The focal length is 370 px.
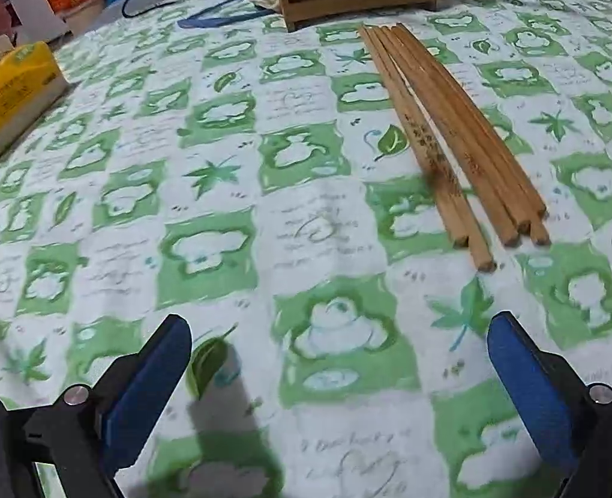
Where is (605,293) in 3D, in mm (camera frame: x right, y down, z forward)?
(112, 20, 106)

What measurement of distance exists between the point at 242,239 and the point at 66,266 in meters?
0.098

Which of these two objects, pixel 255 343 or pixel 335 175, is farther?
pixel 335 175

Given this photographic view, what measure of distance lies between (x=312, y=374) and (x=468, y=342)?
0.170 ft

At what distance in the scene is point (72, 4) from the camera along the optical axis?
132.1 centimetres

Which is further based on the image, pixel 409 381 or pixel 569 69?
pixel 569 69

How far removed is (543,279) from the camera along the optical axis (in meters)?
0.117

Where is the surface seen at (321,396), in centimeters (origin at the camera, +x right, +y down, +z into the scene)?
(0.4, 4.6, 11.0)

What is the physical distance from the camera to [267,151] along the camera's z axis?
0.600 ft

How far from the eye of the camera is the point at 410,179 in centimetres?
15.6

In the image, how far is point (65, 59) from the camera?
393mm

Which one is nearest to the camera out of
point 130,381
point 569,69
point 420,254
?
point 130,381

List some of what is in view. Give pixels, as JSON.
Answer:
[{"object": "yellow tissue pack", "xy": [9, 100]}]

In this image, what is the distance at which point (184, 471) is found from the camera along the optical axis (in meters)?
0.099

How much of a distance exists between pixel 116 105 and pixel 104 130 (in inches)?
1.33

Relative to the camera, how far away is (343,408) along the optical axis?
106 mm

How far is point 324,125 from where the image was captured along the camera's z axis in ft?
0.615

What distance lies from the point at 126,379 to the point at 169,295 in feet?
0.208
